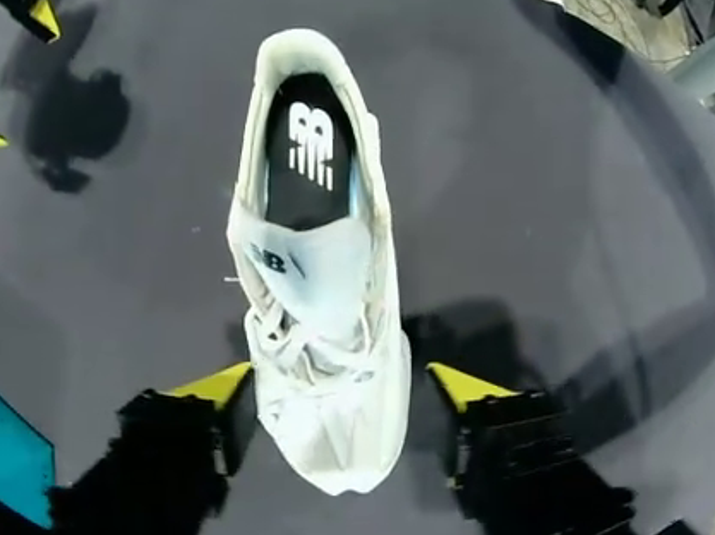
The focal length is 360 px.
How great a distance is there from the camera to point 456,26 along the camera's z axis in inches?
11.10

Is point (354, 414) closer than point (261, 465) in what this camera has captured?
Yes

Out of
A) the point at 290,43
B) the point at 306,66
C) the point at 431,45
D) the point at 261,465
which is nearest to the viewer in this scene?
the point at 290,43

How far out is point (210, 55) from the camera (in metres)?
0.275

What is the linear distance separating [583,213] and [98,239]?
43.4 centimetres

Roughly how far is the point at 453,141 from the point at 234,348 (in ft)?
0.785

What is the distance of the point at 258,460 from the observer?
0.258m

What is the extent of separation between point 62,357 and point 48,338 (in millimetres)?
26

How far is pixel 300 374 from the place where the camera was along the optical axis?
0.198 metres

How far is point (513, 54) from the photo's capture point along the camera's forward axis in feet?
0.924

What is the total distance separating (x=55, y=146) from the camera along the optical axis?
0.878ft

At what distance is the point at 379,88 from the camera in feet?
0.907

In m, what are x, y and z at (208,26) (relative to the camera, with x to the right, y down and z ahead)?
(-0.147, -0.234, 0.277)

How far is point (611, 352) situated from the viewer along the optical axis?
269mm

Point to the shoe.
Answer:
(323, 324)

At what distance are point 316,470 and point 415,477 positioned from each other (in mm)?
103

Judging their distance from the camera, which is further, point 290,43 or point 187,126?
point 187,126

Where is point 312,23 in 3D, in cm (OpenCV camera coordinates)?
(-4.0, -22.5, 27.9)
